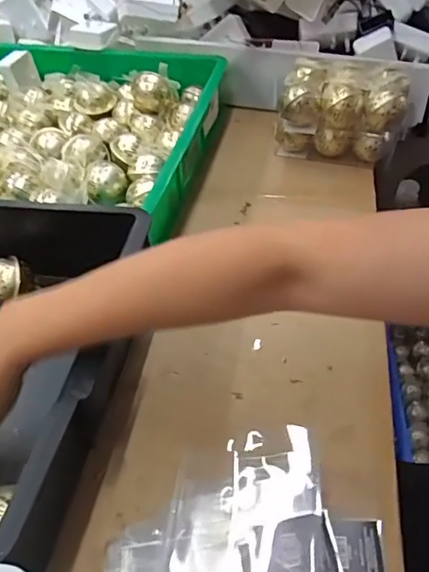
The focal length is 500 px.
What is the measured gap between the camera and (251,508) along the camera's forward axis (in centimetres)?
39.6

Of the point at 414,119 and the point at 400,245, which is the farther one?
the point at 414,119

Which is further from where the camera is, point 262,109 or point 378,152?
point 262,109

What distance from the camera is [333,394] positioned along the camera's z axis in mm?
467

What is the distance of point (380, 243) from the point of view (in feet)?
1.088

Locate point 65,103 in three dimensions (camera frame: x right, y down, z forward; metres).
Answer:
(-0.225, -0.278, 0.791)

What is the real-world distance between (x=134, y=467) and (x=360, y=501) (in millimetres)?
195

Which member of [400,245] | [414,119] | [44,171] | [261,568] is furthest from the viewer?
[414,119]

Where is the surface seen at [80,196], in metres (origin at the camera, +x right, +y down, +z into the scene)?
(-0.168, -0.113, 0.654)

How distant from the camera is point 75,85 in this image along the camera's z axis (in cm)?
79.7

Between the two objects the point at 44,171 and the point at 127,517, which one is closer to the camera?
the point at 127,517

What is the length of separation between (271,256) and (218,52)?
565mm

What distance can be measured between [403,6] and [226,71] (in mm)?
280

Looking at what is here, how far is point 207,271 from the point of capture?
0.347 metres

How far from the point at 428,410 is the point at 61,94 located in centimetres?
95.3

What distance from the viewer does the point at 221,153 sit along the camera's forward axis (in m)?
0.758

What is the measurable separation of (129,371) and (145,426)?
0.178ft

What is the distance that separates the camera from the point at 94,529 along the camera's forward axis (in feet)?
1.319

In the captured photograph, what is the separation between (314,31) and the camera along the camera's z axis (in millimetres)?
744

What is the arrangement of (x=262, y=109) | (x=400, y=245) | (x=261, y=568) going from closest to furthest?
(x=400, y=245)
(x=261, y=568)
(x=262, y=109)

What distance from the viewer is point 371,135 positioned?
669mm

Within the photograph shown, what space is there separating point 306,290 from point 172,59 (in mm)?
582

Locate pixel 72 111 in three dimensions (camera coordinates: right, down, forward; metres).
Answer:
(-0.209, -0.260, 0.770)
